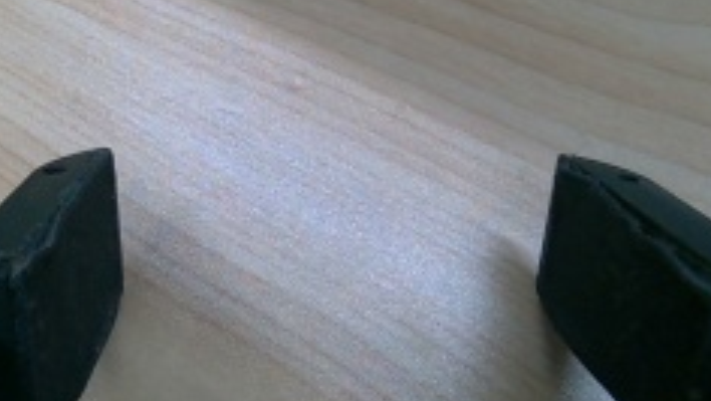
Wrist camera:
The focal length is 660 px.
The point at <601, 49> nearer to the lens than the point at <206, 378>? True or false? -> false
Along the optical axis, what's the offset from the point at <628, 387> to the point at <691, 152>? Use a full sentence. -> The depth gap between the point at <628, 387> and the farther point at <691, 152> is 0.047 metres.
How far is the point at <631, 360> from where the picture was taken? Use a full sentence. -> Relative to the camera, the point at <631, 360> sits at a depth of 0.078 metres.
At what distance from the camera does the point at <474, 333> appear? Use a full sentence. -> The z-distance from the camera to the point at <474, 333> is 0.105 metres.
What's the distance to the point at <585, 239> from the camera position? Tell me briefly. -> The depth of the point at <585, 239> is 0.085 metres.
